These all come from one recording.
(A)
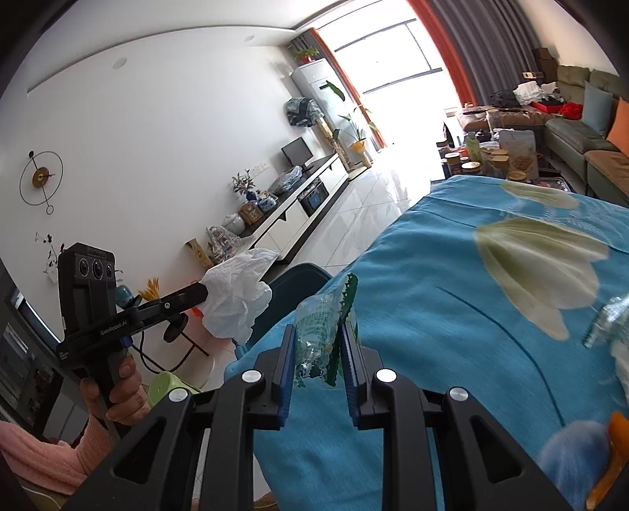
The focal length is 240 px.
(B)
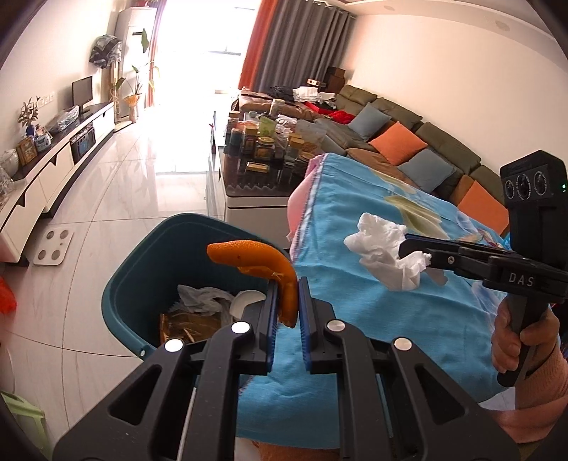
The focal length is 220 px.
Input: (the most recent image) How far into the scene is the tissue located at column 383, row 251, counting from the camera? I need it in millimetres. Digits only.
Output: 163
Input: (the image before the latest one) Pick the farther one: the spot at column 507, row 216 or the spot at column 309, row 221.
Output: spot at column 309, row 221
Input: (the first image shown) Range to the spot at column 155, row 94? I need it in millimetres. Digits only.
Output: 1324
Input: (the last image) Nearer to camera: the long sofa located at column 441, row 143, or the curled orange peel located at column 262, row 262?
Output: curled orange peel
